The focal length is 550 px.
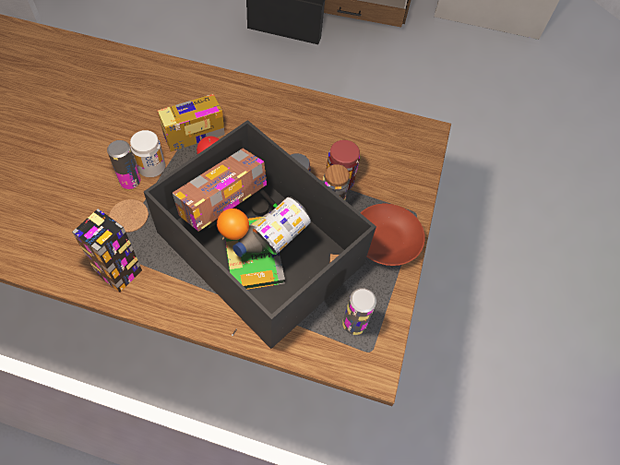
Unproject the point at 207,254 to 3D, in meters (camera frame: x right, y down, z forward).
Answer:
(-0.206, 0.043, 1.094)

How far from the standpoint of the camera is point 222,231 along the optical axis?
1165 millimetres

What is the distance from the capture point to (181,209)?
1190mm

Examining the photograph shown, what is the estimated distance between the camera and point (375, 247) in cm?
132.0

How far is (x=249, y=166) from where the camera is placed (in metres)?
1.222

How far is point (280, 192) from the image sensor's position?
137.3 centimetres

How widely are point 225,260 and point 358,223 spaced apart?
1.066 ft

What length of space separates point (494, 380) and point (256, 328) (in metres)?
1.206

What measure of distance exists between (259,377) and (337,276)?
0.917 meters

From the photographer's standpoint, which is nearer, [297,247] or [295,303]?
[295,303]

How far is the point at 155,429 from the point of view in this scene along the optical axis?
2.735ft

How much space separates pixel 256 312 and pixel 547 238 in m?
1.683

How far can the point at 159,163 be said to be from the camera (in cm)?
135.6

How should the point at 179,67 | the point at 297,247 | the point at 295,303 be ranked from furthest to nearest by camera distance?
the point at 179,67, the point at 297,247, the point at 295,303

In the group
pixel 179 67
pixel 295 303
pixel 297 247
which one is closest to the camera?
pixel 295 303

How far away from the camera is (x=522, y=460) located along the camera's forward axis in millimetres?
1886

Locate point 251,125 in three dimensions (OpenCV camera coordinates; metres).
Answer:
(-0.137, -0.250, 1.275)

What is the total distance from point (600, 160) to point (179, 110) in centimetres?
205.0

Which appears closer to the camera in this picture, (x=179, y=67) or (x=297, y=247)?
(x=297, y=247)

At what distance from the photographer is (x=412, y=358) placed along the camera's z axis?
2.041 metres

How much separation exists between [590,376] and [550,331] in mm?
200

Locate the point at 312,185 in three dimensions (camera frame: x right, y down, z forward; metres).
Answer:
(0.005, -0.104, 1.233)
